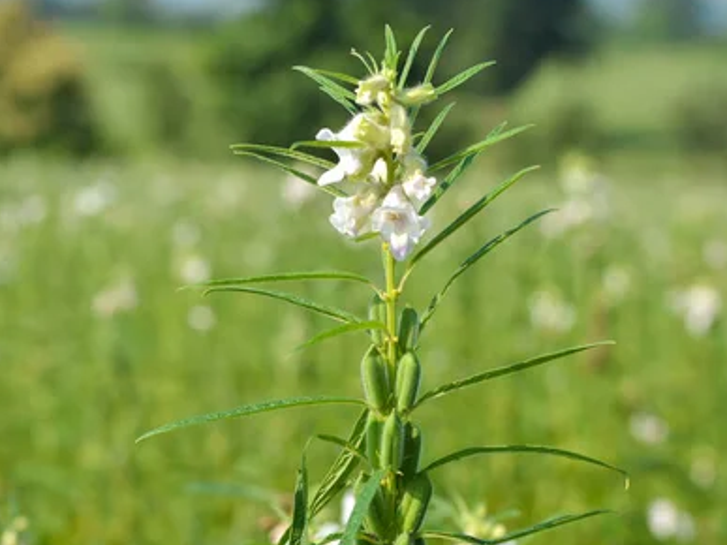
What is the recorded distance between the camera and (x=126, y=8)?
65341 mm

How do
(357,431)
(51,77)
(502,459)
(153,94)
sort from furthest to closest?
(153,94) → (51,77) → (502,459) → (357,431)

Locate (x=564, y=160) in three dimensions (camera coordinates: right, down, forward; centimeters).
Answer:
(82, -46, 436)

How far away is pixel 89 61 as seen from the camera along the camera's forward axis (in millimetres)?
53557

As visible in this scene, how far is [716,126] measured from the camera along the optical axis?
45.4 m

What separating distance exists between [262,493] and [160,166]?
56.5 feet

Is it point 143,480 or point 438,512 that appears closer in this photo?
point 438,512

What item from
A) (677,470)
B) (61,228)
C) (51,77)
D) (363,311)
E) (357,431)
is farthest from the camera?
(51,77)

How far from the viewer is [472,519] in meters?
1.26

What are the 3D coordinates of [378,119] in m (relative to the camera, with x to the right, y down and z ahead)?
(0.01, -0.12, 0.88)

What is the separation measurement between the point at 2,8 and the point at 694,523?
3957 cm

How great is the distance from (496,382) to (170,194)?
248 inches

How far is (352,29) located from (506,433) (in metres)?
40.0

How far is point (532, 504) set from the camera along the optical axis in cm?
387

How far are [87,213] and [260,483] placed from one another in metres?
4.68

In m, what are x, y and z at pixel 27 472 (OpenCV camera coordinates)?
(-0.94, 0.56, 3.07)

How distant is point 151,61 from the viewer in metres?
53.7

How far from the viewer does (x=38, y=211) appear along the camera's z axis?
284 inches

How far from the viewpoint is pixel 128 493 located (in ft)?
12.3

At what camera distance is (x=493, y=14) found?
5165cm

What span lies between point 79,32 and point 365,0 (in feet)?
77.3

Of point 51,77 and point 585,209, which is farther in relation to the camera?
point 51,77
